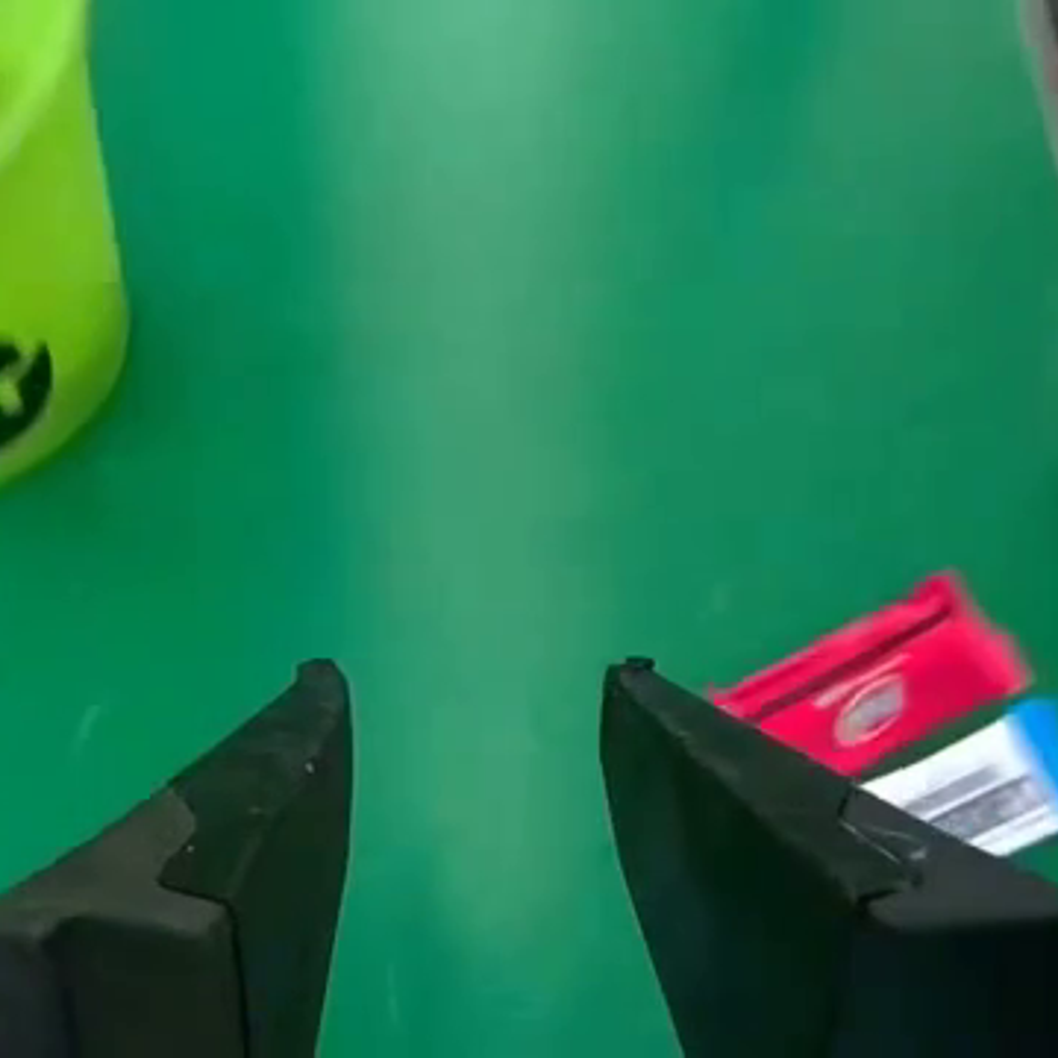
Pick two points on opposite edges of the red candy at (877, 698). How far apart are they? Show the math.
Real span ≈ 3.3 cm
Edge pixels: (842, 631), (902, 745)
Span in the image = √((902 - 842)² + (745 - 631)²) = 129 px
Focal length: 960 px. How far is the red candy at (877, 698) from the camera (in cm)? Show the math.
Depth = focal length × real span / span in the image = 960 × 3.3 / 129 = 24.6 cm
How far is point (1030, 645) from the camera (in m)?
0.267
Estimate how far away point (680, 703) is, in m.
0.093
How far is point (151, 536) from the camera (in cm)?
27.4
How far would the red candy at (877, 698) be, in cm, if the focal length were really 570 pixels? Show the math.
Depth = focal length × real span / span in the image = 570 × 3.3 / 129 = 14.6 cm
